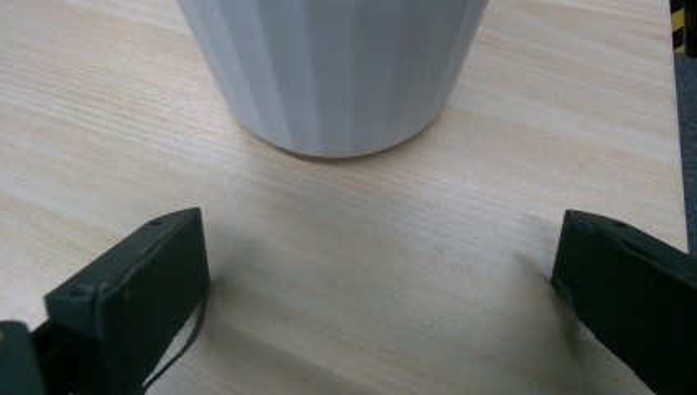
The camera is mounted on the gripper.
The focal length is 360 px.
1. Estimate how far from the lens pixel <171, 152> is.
About 0.119 m.
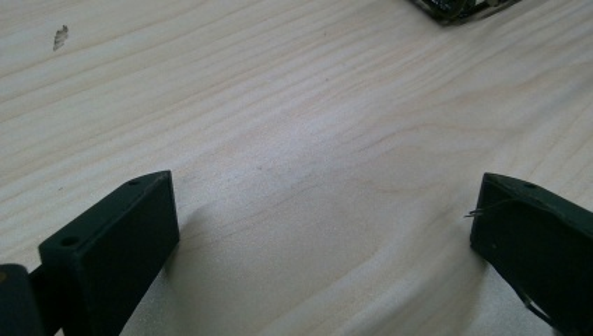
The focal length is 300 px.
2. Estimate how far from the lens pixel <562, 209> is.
About 0.063 m.
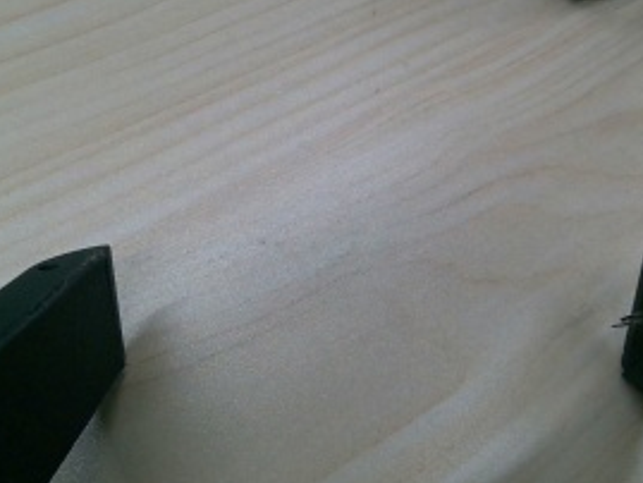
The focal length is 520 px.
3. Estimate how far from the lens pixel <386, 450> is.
About 0.090 m.
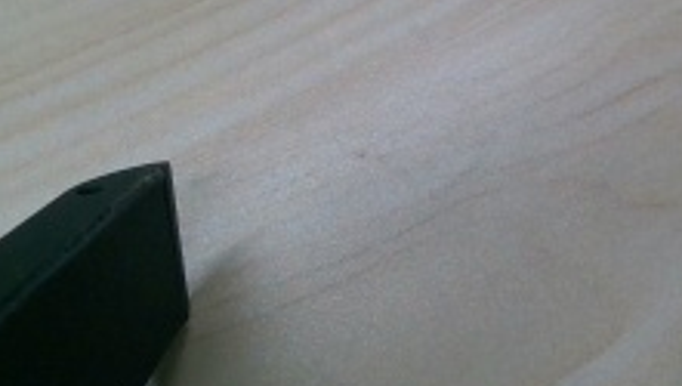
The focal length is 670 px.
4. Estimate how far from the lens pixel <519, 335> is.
About 0.094 m.
